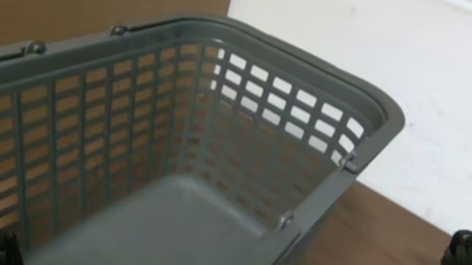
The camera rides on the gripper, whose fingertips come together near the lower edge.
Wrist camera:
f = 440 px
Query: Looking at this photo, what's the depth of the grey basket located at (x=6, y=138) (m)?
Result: 0.402 metres
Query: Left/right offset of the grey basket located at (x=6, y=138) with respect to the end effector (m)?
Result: left 0.204 metres
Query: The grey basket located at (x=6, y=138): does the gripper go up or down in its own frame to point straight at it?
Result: down
